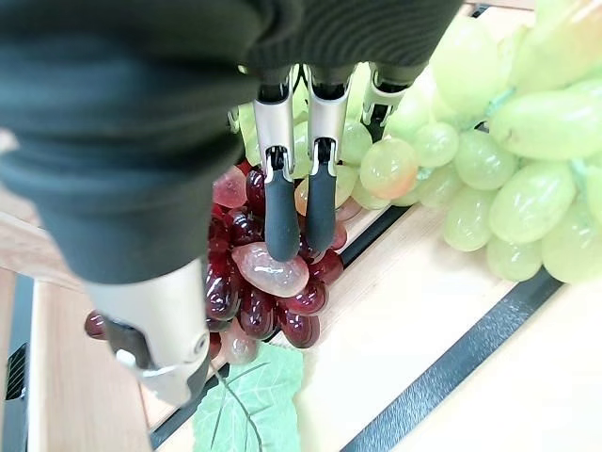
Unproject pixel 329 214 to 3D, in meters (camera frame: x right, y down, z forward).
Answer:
(0.018, -0.011, 0.122)

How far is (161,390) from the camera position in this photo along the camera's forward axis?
0.288ft

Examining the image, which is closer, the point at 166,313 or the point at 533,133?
the point at 166,313

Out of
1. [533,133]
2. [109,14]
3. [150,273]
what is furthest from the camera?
[533,133]

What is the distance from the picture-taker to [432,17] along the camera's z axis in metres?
0.066

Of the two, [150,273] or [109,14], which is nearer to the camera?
[109,14]

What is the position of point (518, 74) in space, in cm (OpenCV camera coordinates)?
(9.9, -7.1, 12.7)

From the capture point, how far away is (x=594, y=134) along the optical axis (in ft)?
0.361

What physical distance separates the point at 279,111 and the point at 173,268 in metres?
0.071

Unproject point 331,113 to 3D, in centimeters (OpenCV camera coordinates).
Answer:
(1.6, -4.6, 10.8)

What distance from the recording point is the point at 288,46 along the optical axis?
6.6cm

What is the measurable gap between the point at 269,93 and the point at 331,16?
0.155ft

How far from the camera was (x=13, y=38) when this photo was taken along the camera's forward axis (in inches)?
1.47

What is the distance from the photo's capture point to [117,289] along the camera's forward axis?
2.55 inches

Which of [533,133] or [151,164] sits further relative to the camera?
[533,133]

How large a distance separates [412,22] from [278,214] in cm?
7.2

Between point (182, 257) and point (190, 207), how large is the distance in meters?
0.013

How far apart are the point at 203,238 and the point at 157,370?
0.135ft

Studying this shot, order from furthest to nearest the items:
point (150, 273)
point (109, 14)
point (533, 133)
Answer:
point (533, 133) → point (150, 273) → point (109, 14)

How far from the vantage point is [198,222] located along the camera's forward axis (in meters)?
0.065

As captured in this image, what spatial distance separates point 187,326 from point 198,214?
3.2cm

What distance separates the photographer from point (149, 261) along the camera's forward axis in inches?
2.45

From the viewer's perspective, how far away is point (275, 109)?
10.7 centimetres
